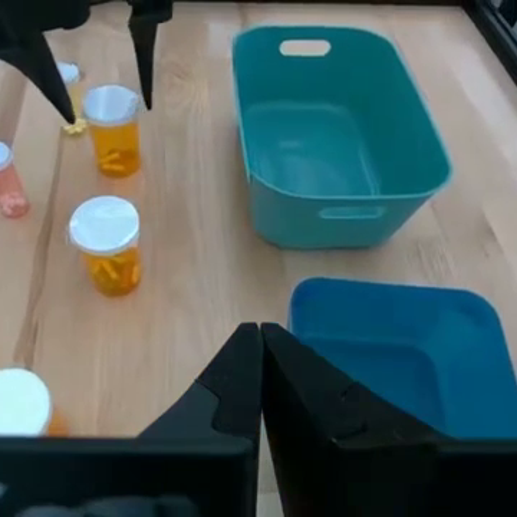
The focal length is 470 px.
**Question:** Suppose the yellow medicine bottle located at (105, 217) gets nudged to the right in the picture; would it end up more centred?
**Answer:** yes

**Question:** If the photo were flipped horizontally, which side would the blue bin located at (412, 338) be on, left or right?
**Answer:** left

